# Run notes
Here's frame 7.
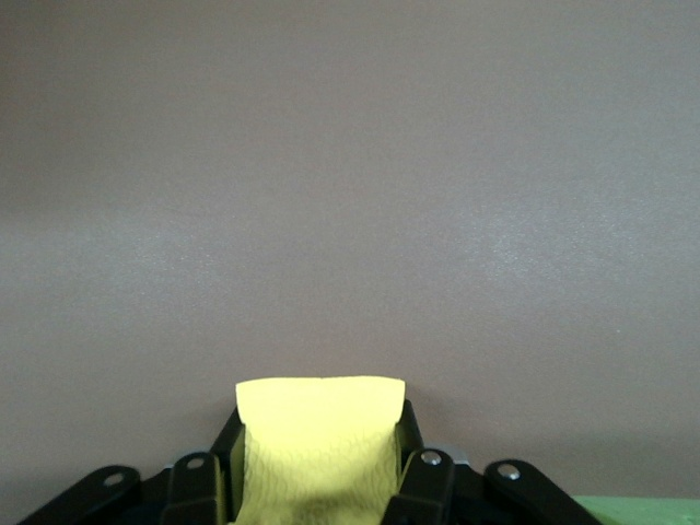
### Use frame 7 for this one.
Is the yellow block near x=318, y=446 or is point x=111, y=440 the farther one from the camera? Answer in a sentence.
Point x=111, y=440 is deeper.

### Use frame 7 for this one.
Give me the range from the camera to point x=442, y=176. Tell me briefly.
Approximately 223 millimeters.

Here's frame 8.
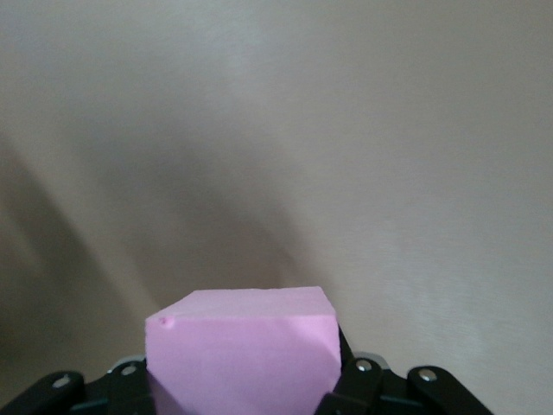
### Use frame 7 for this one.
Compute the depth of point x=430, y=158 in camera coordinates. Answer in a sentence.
The depth is 225 millimeters.

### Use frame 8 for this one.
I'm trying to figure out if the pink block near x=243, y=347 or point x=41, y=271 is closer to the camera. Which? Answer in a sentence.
The pink block near x=243, y=347 is in front.

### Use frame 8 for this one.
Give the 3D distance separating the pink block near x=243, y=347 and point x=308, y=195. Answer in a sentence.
They're about 122 millimeters apart.

